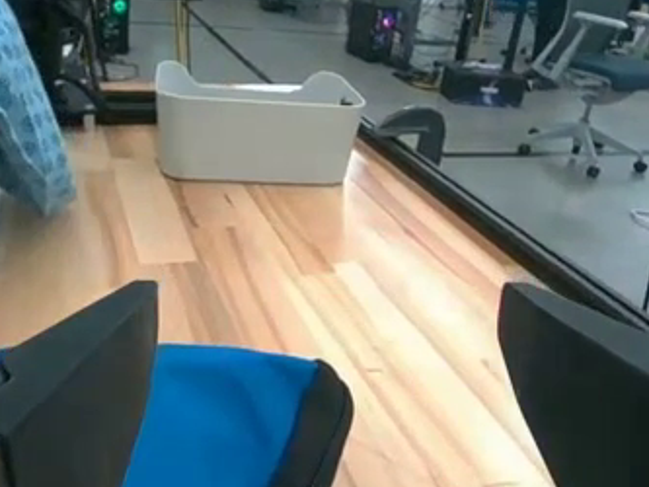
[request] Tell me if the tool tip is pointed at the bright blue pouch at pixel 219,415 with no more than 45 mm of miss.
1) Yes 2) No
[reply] 2
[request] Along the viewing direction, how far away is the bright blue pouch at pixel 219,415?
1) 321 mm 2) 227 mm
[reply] 2
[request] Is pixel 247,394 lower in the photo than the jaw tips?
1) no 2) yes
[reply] 2
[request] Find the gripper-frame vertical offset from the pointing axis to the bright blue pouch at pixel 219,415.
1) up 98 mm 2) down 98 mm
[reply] 2
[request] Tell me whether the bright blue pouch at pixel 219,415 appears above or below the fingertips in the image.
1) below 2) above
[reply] 1
